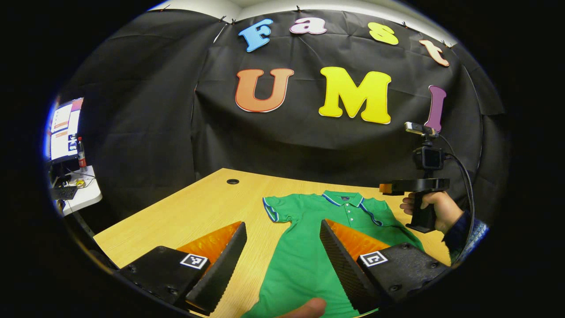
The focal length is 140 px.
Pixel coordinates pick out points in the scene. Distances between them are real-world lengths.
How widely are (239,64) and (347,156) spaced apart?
76.9 centimetres

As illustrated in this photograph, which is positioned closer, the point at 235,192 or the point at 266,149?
the point at 235,192

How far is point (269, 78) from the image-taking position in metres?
0.57

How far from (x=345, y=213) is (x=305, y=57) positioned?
76.0 centimetres

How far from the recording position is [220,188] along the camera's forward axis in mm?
476

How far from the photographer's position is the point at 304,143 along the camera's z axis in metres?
0.61

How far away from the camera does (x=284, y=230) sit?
0.994 ft

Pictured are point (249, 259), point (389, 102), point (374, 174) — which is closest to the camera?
point (249, 259)

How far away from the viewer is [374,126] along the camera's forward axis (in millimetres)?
506

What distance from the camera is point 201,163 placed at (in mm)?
763

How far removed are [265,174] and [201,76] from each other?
2.489 ft

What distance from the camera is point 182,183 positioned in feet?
2.28

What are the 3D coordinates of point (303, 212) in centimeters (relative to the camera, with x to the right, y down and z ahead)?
(6.2, 16.6, 37.9)

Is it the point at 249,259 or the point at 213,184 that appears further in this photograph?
the point at 213,184

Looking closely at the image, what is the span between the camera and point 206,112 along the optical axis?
679 mm

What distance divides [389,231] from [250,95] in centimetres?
81.4

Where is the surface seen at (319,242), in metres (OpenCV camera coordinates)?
(0.084, 0.206, 0.263)

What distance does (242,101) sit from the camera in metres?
0.62

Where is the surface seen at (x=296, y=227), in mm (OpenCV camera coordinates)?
(36, 185, 315)

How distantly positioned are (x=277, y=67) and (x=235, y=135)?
45.1cm

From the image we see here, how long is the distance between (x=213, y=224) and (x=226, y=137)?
1.789ft

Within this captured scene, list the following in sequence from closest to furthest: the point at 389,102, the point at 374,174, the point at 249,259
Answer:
the point at 249,259 < the point at 389,102 < the point at 374,174

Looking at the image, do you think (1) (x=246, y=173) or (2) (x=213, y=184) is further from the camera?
(1) (x=246, y=173)
